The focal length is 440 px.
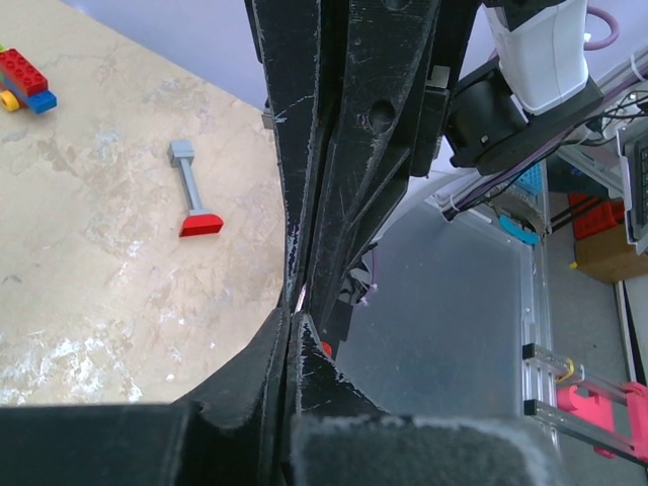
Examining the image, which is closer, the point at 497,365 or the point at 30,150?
the point at 30,150

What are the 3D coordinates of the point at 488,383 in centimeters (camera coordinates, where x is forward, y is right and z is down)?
(80.7, 30.5, 26.0)

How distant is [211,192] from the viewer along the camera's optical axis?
2.359 ft

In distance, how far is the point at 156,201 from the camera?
667mm

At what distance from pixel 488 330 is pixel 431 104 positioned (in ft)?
2.62

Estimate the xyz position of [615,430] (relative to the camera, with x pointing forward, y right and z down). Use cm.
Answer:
(90.2, 60.4, 38.9)

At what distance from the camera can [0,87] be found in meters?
0.62

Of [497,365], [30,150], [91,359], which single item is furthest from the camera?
[497,365]

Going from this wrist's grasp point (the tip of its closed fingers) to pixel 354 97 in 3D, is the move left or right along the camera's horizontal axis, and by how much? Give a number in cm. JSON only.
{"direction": "right", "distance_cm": 2.0}

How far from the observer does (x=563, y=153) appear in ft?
4.30

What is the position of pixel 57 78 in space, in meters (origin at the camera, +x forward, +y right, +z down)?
(0.680, -0.426, -0.262)

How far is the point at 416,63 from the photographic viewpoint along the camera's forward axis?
4.76 inches

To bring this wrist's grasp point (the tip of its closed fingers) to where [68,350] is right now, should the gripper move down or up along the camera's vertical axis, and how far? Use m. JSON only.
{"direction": "down", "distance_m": 0.108}

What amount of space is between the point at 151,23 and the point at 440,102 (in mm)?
788

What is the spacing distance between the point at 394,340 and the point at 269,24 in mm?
680

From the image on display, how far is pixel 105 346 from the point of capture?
548 mm

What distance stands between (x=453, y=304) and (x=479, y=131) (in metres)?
0.47

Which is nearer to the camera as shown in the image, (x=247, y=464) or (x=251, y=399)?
(x=247, y=464)

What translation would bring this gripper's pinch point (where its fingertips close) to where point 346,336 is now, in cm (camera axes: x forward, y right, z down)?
(56.2, 4.8, 12.7)

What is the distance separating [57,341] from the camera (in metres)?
0.53

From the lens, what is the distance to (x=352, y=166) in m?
0.14

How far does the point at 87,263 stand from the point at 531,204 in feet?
3.30

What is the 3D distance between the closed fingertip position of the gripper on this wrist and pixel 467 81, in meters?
0.40

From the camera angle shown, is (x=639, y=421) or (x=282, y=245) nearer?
(x=282, y=245)

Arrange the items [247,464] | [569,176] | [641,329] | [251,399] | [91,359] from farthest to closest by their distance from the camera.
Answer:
[641,329] → [569,176] → [91,359] → [251,399] → [247,464]

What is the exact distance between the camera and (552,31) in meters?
0.32

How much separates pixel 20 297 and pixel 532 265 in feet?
3.25
